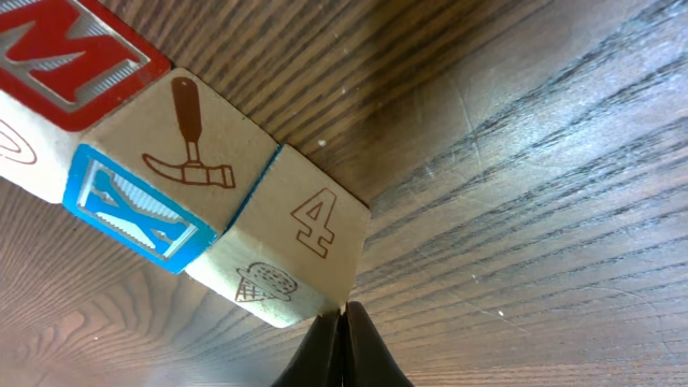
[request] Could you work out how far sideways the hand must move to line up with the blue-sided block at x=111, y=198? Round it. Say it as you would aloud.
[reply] Five centimetres left
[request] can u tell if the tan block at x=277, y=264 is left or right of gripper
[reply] Left
